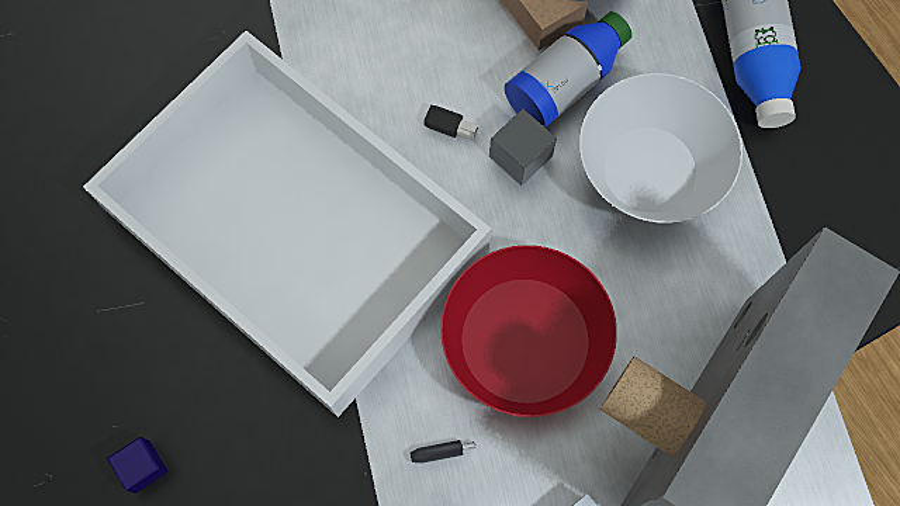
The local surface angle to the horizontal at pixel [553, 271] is 64°.
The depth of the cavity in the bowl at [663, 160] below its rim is 49 mm.
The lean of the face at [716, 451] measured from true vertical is 90°.
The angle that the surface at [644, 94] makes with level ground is 63°.
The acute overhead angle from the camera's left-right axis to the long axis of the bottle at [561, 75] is 42°.
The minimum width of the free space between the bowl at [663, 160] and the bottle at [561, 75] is 26 mm.
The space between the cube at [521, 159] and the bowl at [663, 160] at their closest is 22 mm.
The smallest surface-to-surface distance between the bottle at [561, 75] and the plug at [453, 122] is 35 mm.
